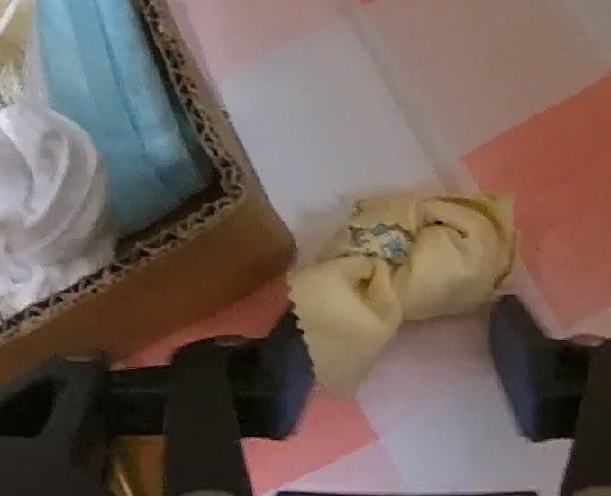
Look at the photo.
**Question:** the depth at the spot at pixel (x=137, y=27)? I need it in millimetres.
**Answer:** 149mm.

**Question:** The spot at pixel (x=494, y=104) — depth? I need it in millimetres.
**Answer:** 181mm.

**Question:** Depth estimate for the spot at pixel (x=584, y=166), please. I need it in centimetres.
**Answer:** 17cm.

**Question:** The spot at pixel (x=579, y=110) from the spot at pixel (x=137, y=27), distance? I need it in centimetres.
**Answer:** 12cm.

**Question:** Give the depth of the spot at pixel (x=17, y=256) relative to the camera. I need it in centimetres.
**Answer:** 14cm.

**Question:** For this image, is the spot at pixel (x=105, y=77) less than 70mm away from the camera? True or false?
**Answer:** False.

